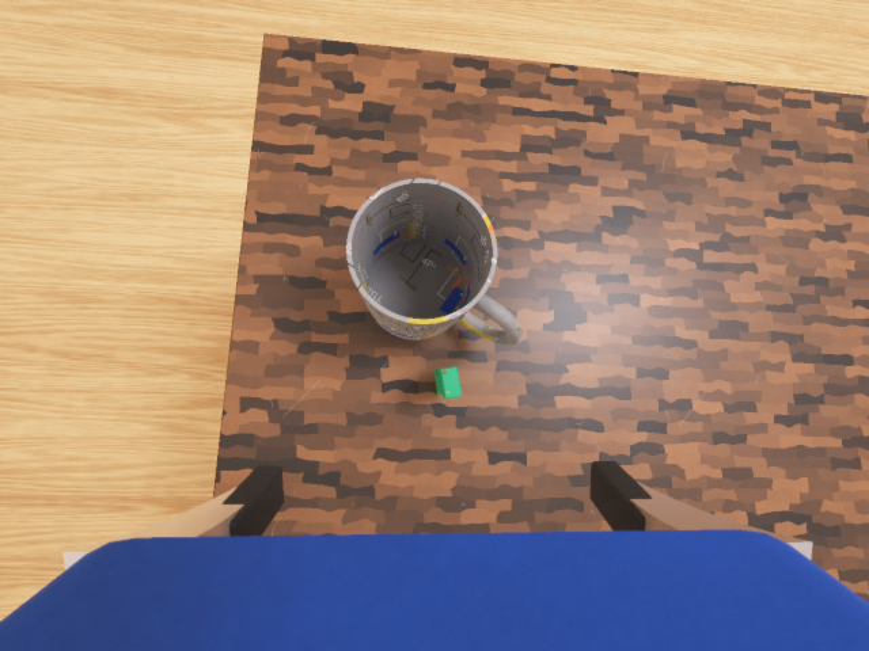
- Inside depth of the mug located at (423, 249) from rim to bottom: 9.4 cm
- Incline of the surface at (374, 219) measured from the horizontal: 90 degrees
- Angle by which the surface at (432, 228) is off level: 89 degrees
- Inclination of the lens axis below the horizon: 81 degrees
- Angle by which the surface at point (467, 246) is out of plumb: 0 degrees
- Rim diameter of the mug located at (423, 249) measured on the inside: 7.6 cm
